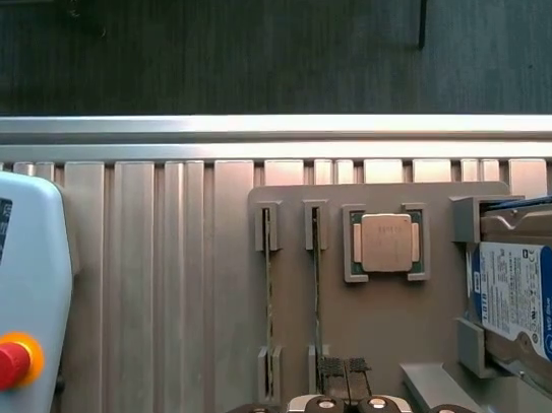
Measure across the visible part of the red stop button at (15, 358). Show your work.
Actual span: about 2.6 cm
Edges: (15, 343), (15, 385)
Span in pixels = 385 - 343 = 42 px
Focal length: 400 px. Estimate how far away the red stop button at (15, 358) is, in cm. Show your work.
Distance = focal length * actual span / span in pixels = 400 * 2.6 / 42 = 24.8 cm
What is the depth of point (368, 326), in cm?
30.9
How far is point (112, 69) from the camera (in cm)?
115.9
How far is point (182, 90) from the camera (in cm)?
116.5
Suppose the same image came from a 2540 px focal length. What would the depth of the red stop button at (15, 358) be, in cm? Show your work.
Distance = focal length * actual span / span in pixels = 2540 * 2.6 / 42 = 157.2 cm
